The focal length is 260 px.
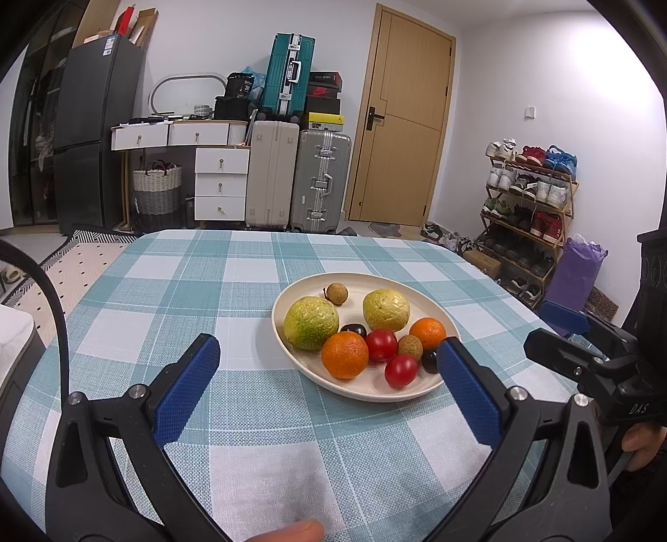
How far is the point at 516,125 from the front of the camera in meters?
1.367

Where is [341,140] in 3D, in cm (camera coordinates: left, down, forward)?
(-5.1, -81.8, 148.3)

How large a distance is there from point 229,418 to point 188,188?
1769 millimetres

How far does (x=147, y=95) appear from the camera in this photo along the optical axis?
123.5 centimetres

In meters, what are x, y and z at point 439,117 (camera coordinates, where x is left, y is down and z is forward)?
(-1.042, -1.473, 2.052)

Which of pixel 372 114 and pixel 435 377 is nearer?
pixel 435 377

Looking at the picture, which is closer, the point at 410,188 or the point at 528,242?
the point at 528,242

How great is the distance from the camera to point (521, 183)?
1266mm

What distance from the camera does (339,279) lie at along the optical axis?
1.092ft

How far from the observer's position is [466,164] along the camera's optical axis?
199.7cm

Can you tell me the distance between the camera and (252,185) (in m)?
1.501

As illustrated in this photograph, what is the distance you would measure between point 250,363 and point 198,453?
0.098m

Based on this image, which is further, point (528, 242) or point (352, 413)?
point (528, 242)

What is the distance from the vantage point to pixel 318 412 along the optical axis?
179 mm

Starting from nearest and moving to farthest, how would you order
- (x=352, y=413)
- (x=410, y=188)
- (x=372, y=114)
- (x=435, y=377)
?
(x=352, y=413)
(x=435, y=377)
(x=372, y=114)
(x=410, y=188)

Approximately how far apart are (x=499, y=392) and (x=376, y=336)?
0.165 metres

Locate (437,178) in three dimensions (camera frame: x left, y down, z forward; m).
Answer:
(-1.058, -0.926, 2.366)

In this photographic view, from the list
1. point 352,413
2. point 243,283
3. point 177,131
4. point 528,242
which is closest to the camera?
point 352,413

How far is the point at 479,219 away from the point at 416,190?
2.353 feet

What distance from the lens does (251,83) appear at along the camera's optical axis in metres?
1.253

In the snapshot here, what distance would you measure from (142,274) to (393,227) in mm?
2279

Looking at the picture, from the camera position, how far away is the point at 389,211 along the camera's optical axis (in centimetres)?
240.0

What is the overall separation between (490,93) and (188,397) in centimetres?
253.5
